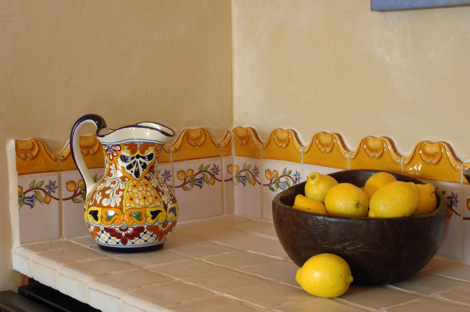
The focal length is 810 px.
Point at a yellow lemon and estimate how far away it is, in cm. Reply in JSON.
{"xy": [324, 275], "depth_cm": 122.0}
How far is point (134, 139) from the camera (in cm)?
145.9
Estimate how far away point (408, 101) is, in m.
1.459
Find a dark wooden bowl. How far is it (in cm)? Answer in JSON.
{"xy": [361, 235], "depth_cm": 122.7}
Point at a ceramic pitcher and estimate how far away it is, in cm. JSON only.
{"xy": [127, 187], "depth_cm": 146.7}
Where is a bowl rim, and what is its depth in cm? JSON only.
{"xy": [294, 188], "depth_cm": 142.8}
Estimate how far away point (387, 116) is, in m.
1.494
